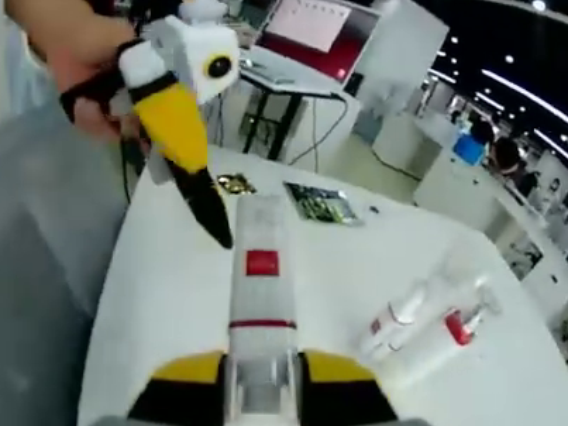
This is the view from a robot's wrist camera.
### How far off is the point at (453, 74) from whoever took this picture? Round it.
Somewhere near 453 cm.

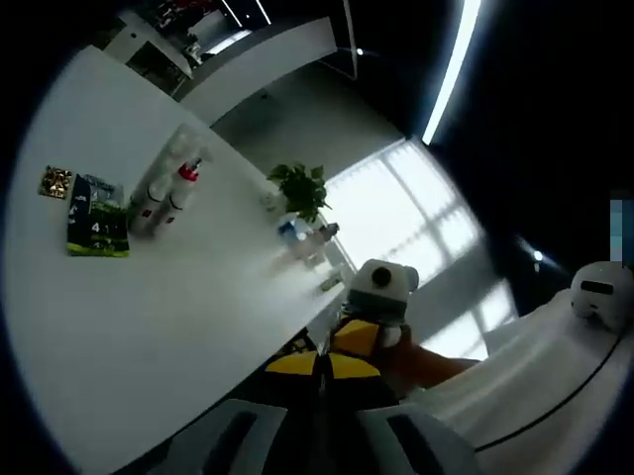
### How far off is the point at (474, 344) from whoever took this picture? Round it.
Somewhere near 205 cm.

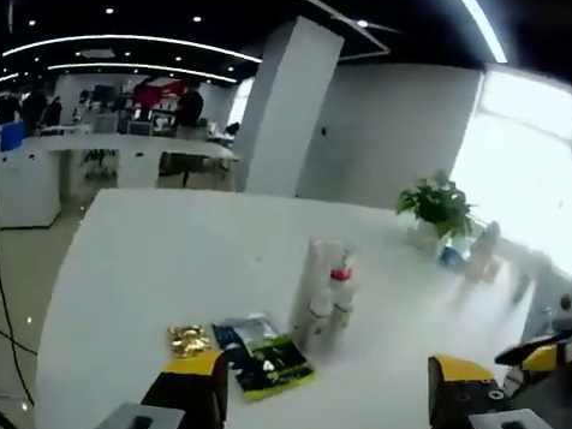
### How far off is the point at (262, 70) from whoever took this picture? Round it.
Somewhere near 271 cm.

